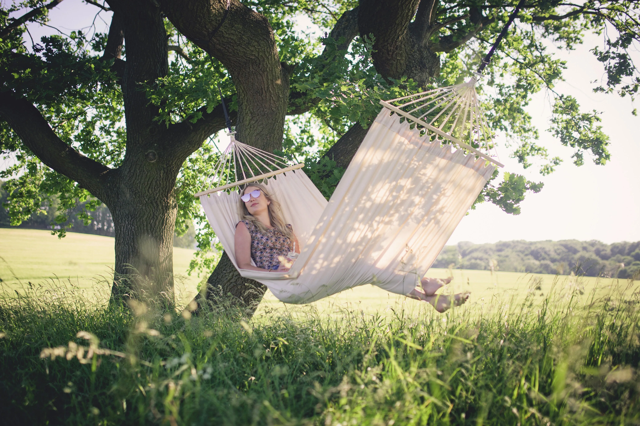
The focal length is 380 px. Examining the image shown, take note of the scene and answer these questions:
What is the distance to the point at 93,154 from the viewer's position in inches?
200

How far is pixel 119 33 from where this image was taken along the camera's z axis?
178 inches

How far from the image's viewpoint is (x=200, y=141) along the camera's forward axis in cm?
376

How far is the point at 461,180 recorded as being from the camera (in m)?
2.12

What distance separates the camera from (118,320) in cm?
227

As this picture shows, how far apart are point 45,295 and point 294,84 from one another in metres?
2.27

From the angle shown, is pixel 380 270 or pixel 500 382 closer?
pixel 500 382

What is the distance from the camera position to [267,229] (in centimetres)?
288

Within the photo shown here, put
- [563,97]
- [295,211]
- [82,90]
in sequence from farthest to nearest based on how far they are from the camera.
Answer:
[563,97], [82,90], [295,211]

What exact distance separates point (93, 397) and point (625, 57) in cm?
512

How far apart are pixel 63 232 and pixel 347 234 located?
179 inches

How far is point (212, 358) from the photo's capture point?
1790 millimetres

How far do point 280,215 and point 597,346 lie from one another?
6.93 feet

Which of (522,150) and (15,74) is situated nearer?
(15,74)

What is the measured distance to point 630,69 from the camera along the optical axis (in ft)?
12.3

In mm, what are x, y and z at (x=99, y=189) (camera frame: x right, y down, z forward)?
(-2148, -224, 3678)

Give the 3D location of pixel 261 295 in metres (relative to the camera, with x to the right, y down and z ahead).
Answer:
(-0.41, 0.58, 2.66)

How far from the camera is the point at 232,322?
2.12m

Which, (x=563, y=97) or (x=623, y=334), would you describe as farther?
(x=563, y=97)

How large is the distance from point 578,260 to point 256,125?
2.38 meters

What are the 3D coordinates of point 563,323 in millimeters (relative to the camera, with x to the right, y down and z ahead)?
(1171, 531, 1819)

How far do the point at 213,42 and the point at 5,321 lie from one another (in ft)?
7.33

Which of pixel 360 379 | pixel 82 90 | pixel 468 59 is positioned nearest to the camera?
pixel 360 379
